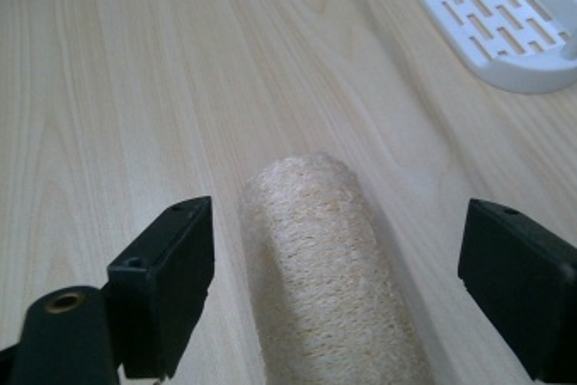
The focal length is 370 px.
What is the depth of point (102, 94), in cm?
20.9
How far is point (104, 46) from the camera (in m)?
0.23
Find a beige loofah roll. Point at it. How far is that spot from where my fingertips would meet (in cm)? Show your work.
Where the fingertips would meet: pixel (330, 213), depth ≈ 11.2 cm
Beige loofah roll: pixel (337, 334), depth ≈ 9.7 cm
Ahead = object depth − fingertip depth = 9.7 − 11.2 = -1.5 cm
Right of the fingertips ≈ 0.1 cm
Down from the fingertips ≈ 3.1 cm
Straight-line distance = √(ahead² + right² + down²) = √((-1.5)² + 0.1² + 3.1²) = 3.4 cm
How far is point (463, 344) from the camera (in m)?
0.14
